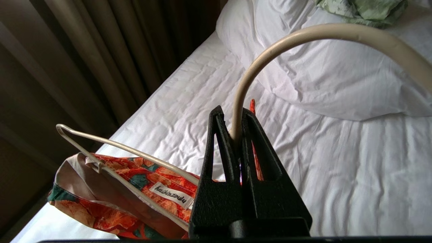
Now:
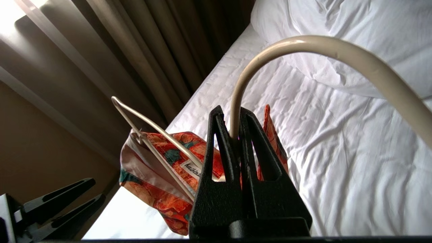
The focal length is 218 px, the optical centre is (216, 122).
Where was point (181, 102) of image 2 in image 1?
[135, 103]
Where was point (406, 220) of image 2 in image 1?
[349, 233]
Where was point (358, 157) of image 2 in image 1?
[310, 172]
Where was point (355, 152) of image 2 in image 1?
[308, 166]
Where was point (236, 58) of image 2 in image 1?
[198, 64]
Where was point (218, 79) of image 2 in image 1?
[178, 83]
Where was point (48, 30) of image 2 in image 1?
out of view
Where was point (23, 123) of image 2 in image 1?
out of view
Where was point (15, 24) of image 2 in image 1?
out of view
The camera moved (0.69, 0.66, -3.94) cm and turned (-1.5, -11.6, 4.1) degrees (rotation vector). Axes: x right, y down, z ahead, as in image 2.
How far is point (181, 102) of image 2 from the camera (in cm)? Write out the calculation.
Match in image 1: (135, 103)
Lens distortion: small
Without the rotation = (135, 103) rotated by (1.5, 11.6, -4.1) degrees = (181, 102)
Parallax in x = 181 − 181 = 0 px, too small to triangulate
Depth by eye ≈ 172.4 cm
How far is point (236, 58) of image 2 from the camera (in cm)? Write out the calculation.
Match in image 1: (198, 64)
Lens distortion: small
Without the rotation = (198, 64) rotated by (1.5, 11.6, -4.1) degrees = (238, 58)
Parallax in x = 238 − 236 = 2 px, too small to triangulate
Depth by eye ≈ 109.3 cm
